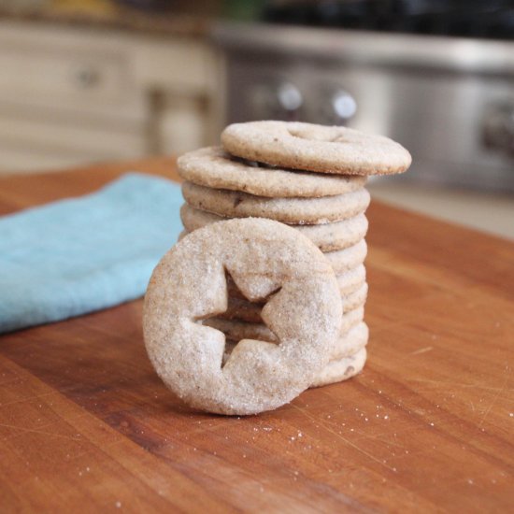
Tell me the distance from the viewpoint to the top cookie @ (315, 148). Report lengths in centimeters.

45.8 cm.

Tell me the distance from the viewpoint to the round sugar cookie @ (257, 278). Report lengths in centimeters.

45.8 cm.

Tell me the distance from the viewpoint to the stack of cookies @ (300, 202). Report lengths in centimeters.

46.4 cm.

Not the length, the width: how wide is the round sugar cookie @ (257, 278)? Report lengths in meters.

0.072 m.

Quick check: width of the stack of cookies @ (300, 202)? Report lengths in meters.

0.086 m.

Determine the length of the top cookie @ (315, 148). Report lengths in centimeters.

6.8 cm.

